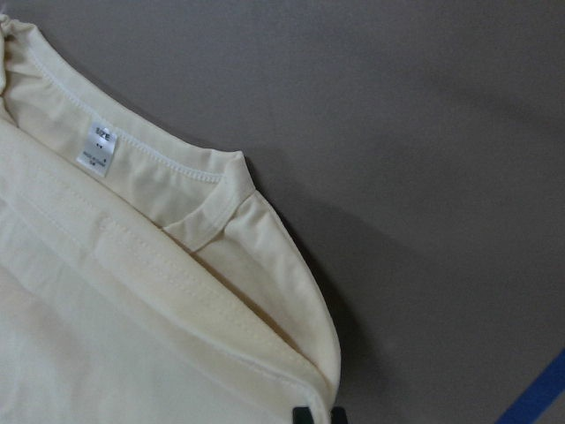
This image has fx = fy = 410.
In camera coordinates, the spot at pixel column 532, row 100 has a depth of 17 centimetres.
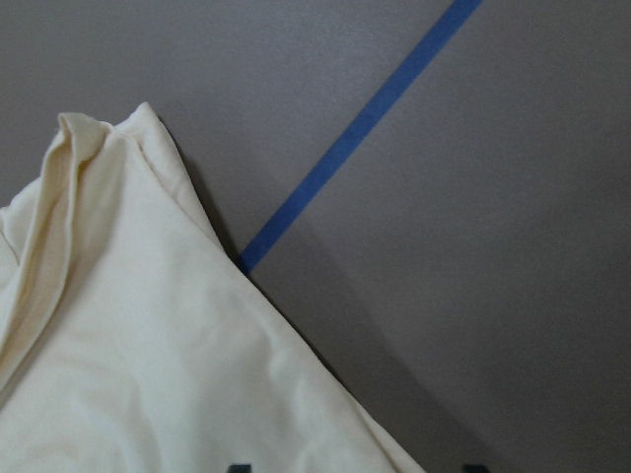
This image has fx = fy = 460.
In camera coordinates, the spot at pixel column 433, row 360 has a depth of 18 centimetres.
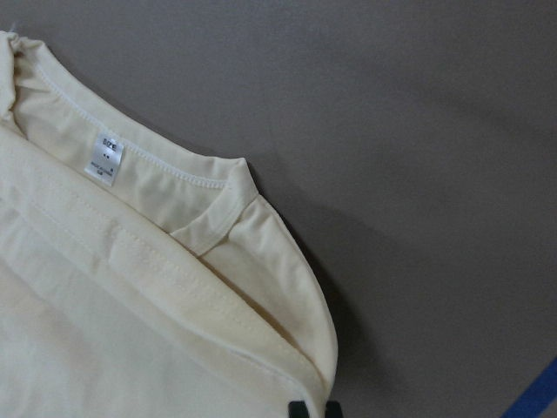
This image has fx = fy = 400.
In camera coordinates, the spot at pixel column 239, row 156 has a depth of 22 centimetres.
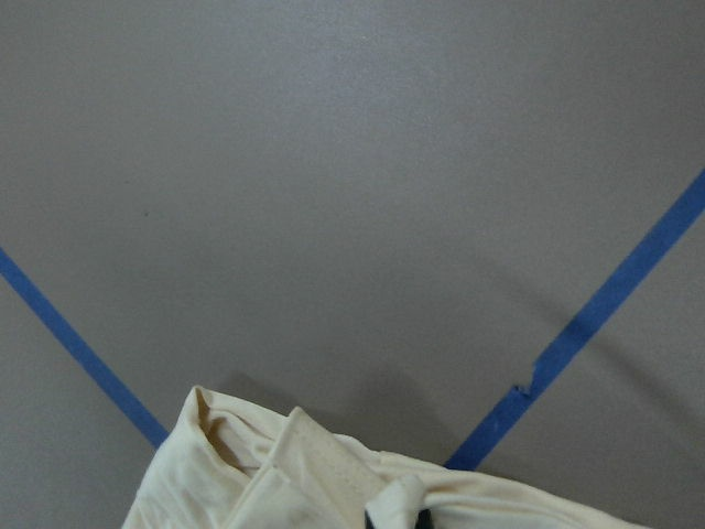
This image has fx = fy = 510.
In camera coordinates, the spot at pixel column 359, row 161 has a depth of 23 centimetres.
